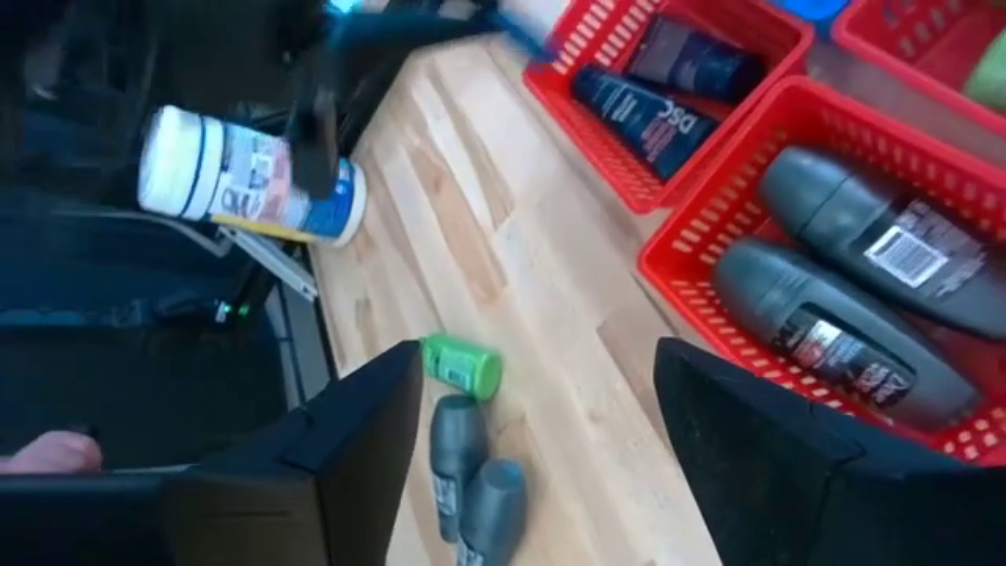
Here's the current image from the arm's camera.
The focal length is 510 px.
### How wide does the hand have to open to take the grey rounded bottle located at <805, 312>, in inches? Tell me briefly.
Close to 1.6 in.

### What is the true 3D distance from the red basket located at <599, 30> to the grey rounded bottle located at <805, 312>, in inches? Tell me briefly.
Looks like 9.0 in.

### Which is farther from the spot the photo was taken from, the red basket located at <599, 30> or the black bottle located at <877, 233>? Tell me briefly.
The red basket, I'd say.

